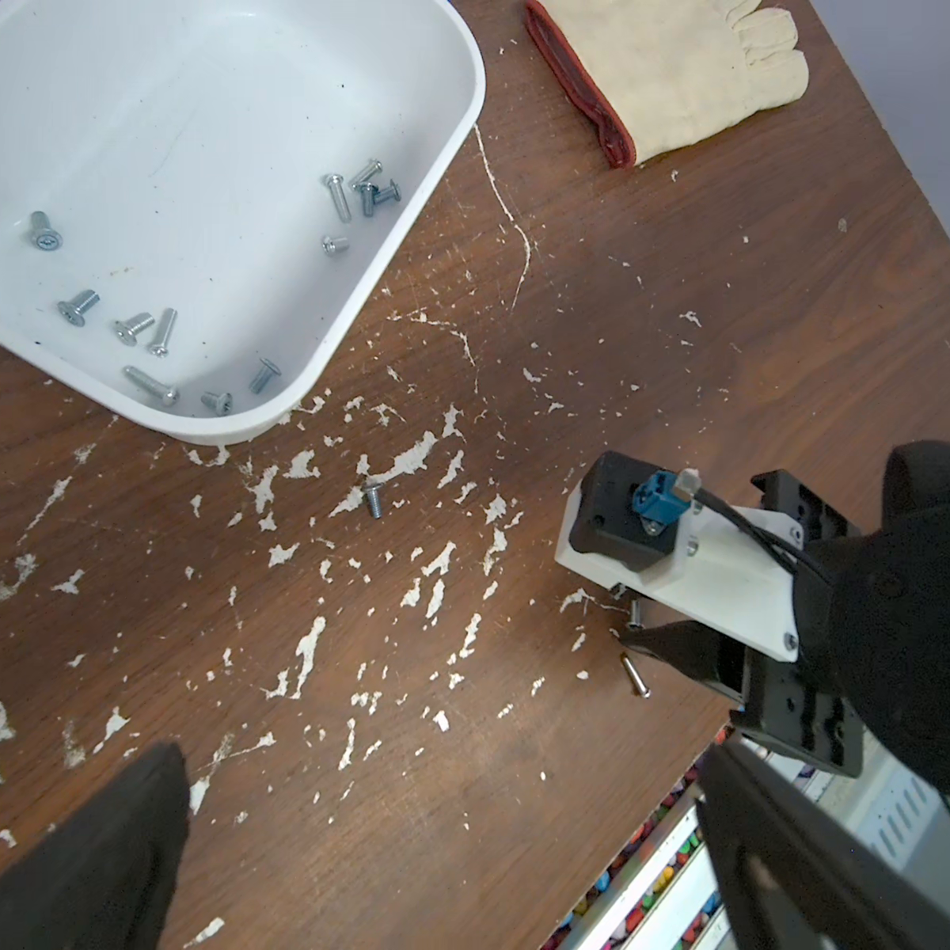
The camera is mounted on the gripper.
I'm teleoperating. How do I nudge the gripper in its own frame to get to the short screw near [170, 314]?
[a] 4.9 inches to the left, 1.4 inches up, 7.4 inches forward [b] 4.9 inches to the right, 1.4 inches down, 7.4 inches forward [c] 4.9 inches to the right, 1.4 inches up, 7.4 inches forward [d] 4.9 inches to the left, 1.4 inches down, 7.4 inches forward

[a]

